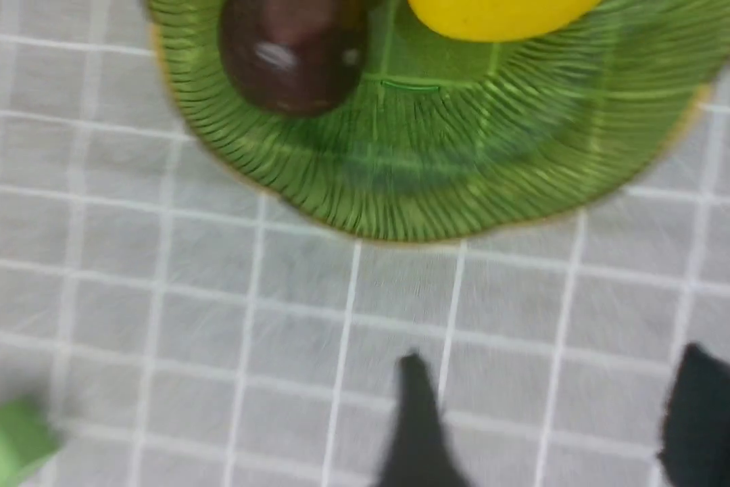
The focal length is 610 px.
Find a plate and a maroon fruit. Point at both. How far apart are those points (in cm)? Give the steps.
Plate: pixel (483, 136), depth ≈ 27.6 cm
Maroon fruit: pixel (294, 41), depth ≈ 24.3 cm
Offset in the image plane ≈ 9.0 cm
Depth offset = 27.6 - 24.3 = 3.3 cm
Straight-line distance = √(offset in the image plane² + depth offset²) = √(9.0² + 3.3²) = 9.6 cm
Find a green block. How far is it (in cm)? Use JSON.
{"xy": [3, 444], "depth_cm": 29.2}
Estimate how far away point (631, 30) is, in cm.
25.8
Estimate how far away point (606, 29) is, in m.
0.263
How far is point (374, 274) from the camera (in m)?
0.289
